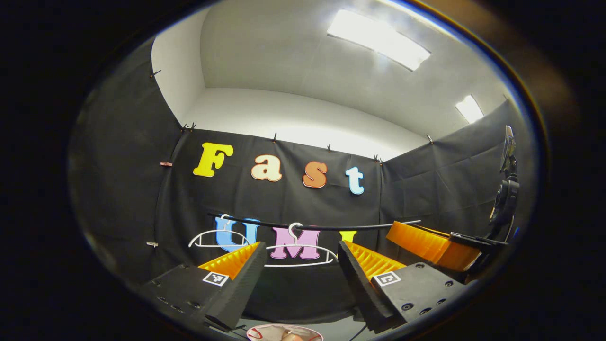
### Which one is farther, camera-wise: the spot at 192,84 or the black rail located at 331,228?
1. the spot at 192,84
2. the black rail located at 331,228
1. the spot at 192,84

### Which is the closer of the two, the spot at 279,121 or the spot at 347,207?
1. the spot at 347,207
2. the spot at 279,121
1. the spot at 347,207

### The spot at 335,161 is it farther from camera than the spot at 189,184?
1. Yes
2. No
1. Yes

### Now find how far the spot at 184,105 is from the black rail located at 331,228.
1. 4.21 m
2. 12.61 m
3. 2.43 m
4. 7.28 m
3. 2.43 m

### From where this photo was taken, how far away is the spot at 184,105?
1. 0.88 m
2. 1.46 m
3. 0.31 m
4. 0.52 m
2. 1.46 m

